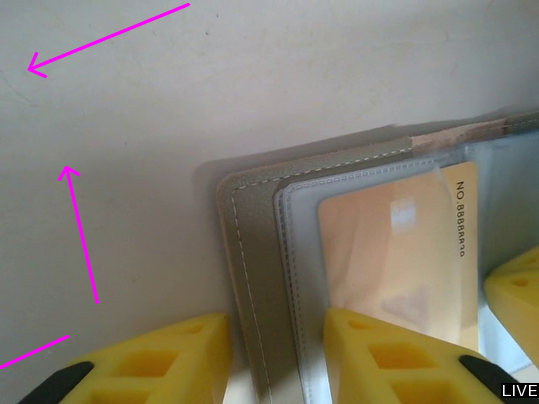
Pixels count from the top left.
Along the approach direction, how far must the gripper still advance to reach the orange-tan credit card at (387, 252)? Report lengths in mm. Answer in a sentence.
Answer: For the fingertips to be even with the orange-tan credit card at (387, 252), the arm must advance 15 millimetres.
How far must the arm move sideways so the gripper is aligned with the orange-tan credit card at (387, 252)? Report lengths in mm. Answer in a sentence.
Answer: The left/right gap between the gripper fingers and the orange-tan credit card at (387, 252) measures 34 millimetres right.
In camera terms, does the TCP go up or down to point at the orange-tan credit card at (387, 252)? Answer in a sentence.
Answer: In this camera frame, the fingers aim at the orange-tan credit card at (387, 252) once they move up.
